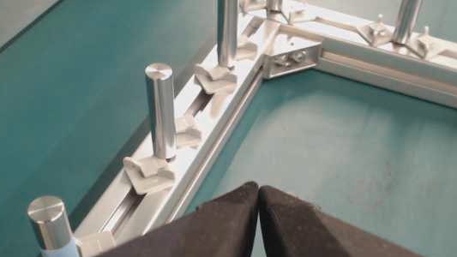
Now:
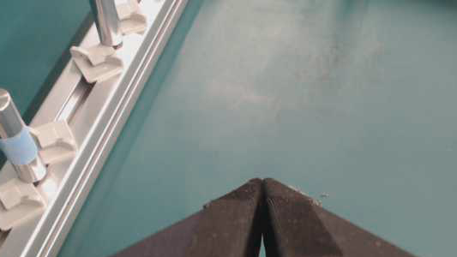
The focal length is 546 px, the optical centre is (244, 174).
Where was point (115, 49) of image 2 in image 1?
[168, 162]
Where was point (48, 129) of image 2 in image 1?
[92, 241]
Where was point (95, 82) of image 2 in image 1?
[145, 194]
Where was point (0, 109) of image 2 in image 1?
[52, 219]
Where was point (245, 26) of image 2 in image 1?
[296, 146]
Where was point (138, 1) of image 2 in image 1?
[193, 116]
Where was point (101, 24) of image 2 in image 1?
[157, 135]
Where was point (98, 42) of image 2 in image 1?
[151, 154]
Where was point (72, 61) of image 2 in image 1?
[123, 171]
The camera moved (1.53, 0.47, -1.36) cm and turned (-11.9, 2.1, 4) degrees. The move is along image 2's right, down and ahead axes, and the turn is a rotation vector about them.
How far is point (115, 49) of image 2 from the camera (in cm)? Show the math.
In image 1: (168, 162)
Lens distortion: small
With the camera's turn undone = (168, 162) rotated by (11.9, -2.1, -4) degrees = (140, 52)
Disparity in x = 140 - 115 = 25 px
Pixels from centre = 140 - 244 = -104 px
Depth = (focal length · move right - pixels from centre · move ahead) / disparity = (546 · 1.53 - (-104) · (-1.36)) / 25 = (835.38 - 141.44) / 25 = 693.94 / 25 = 27.8 cm
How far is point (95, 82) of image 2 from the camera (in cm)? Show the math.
In image 1: (145, 194)
Lens distortion: small
With the camera's turn undone = (145, 194) rotated by (11.9, -2.1, -4) degrees = (120, 87)
Disparity in x = 120 - 95 = 25 px
Pixels from centre = 120 - 244 = -124 px
Depth = (focal length · move right - pixels from centre · move ahead) / disparity = (546 · 1.53 - (-124) · (-1.36)) / 25 = (835.38 - 168.64) / 25 = 666.74 / 25 = 26.7 cm
